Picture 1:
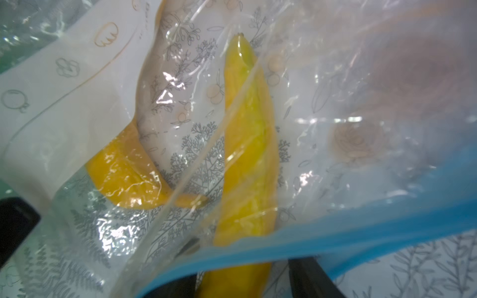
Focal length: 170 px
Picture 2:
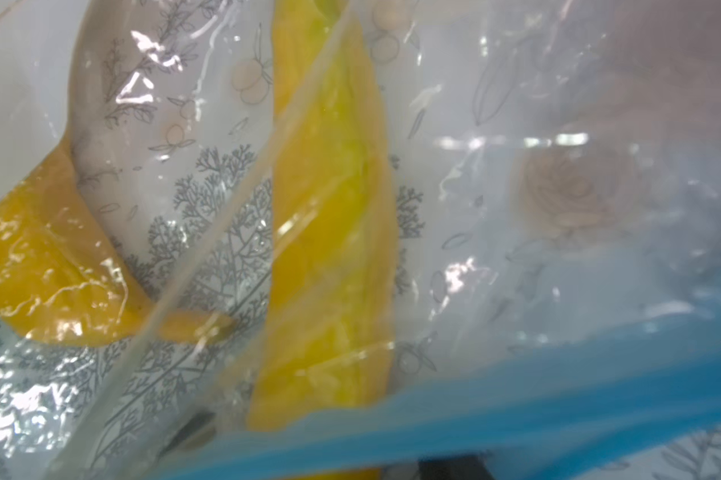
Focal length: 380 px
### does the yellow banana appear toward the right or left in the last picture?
left

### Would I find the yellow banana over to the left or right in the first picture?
left

